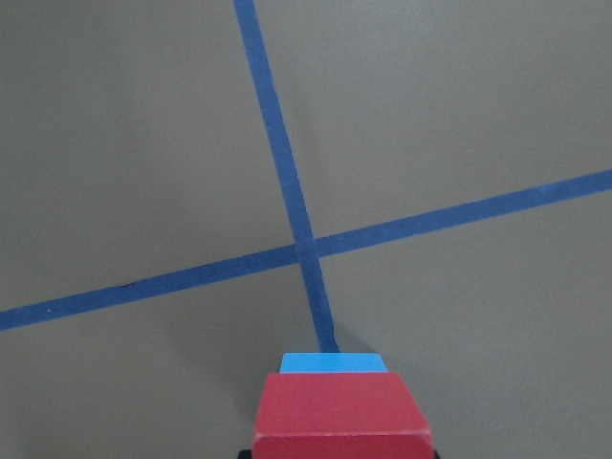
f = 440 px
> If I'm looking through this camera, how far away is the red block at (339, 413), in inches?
6 in
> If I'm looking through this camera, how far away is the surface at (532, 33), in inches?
9 in
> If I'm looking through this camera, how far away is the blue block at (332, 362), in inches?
8 in
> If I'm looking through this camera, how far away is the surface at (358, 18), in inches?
9 in
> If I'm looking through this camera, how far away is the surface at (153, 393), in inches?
9 in
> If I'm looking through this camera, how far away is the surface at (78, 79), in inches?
9 in
